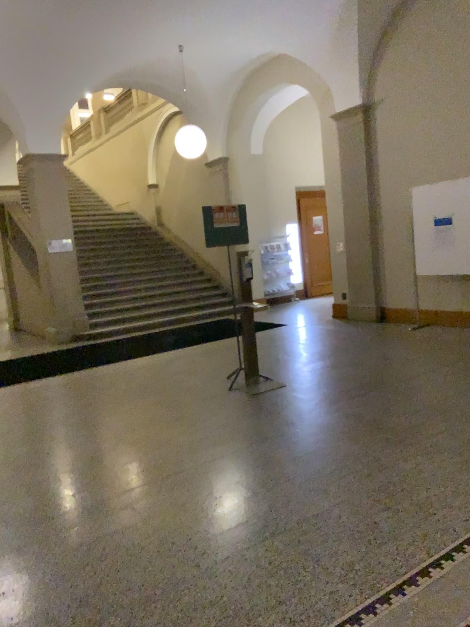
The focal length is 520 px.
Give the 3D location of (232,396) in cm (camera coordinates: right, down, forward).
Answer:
(-1, 83, 483)

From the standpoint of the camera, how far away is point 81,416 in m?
4.70

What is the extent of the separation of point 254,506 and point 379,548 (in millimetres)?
716

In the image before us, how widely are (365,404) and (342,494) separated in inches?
59.2

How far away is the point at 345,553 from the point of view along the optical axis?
2.28 meters

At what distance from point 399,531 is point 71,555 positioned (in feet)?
5.04

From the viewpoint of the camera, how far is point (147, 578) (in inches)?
88.1

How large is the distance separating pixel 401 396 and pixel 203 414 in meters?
1.65

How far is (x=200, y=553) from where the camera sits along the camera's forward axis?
7.84 ft

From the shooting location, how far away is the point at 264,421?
410cm

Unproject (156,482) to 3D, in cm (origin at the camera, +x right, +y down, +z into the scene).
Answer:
(-47, 107, 318)

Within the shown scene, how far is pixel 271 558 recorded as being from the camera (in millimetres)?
2299

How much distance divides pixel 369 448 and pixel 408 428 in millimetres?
423

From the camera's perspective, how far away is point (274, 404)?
448 centimetres

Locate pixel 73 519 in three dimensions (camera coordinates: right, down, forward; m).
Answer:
(-0.87, 1.15, 2.82)

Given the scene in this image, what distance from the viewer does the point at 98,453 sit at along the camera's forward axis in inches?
148

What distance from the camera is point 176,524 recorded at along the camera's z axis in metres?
2.67
